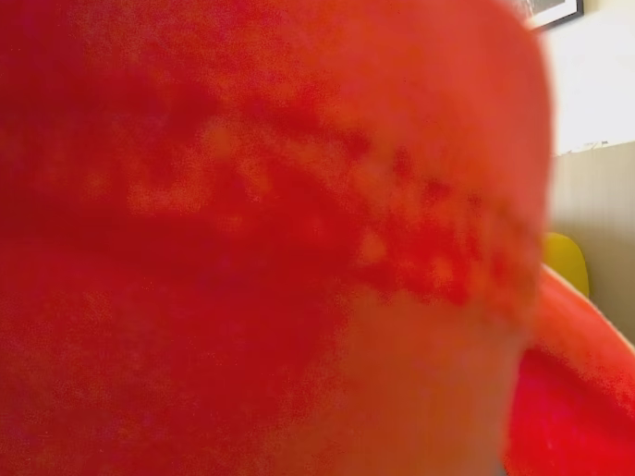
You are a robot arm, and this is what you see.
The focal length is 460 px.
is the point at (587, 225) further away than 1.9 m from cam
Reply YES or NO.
NO
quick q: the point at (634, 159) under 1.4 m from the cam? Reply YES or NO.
YES
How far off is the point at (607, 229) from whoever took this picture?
1.057 m
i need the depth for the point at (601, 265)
1.069 m
